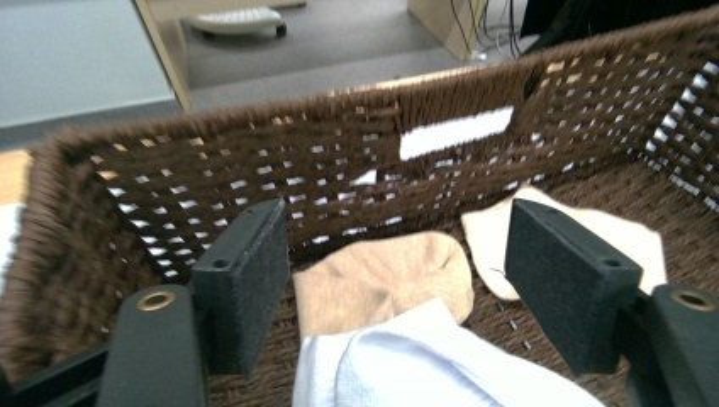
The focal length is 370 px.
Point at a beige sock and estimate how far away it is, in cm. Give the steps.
Location: (373, 280)
Endpoints: (296, 291), (470, 274)
Size in the image = √((470 − 296)² + (291 − 274)²) = 175 px
Physical size ≈ 10.3 cm
Depth = focal length × physical size / size in the image = 370 × 10.3 / 175 = 21.8 cm
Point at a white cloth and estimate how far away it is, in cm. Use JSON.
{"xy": [412, 360], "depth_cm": 14.3}
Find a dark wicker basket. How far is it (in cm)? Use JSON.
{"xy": [143, 185], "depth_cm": 16.5}
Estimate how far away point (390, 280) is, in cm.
21.8
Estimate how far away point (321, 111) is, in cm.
17.1
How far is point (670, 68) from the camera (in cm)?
24.1
